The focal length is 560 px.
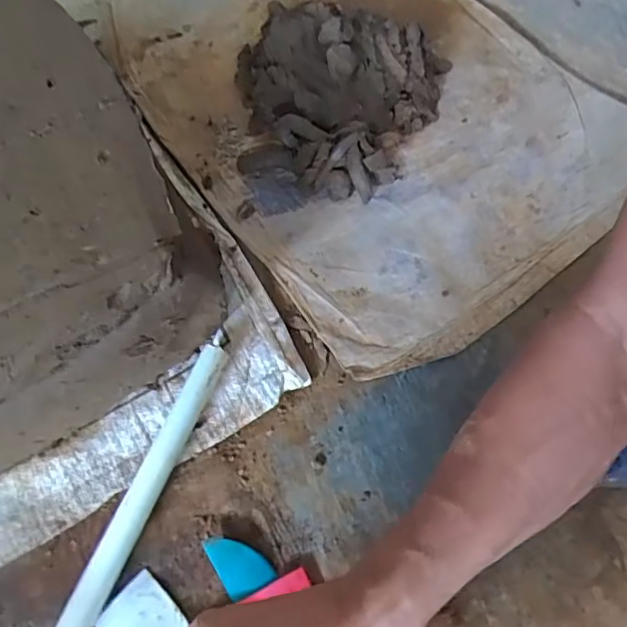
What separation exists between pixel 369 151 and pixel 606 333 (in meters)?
0.352

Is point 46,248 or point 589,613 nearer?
point 46,248

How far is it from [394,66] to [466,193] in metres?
0.180

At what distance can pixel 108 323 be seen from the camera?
402 mm

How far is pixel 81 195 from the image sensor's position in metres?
0.410

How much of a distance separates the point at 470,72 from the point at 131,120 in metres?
0.436

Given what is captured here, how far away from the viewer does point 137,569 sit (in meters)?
0.473

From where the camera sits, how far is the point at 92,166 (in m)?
0.420

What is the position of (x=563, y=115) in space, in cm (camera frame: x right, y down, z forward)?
(28.7, -22.8, 63.0)

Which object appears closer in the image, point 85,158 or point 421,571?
point 421,571

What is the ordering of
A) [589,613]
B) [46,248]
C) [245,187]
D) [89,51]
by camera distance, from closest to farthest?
[46,248] < [589,613] < [89,51] < [245,187]

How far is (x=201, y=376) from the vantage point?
1.687ft

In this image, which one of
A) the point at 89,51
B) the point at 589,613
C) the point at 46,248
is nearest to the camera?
the point at 46,248

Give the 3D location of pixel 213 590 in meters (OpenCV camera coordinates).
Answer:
(-0.081, 0.227, 0.461)

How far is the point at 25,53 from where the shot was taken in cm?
47.9

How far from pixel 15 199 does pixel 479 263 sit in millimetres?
419

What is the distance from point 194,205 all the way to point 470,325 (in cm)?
33.0

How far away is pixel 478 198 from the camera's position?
0.591m

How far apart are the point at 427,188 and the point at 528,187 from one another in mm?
111

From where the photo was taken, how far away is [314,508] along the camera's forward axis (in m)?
0.482

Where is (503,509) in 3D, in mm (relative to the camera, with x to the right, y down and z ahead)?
(105, 108, 305)

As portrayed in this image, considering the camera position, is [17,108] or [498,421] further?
[17,108]

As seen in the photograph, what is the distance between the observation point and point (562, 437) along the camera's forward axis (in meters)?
0.315
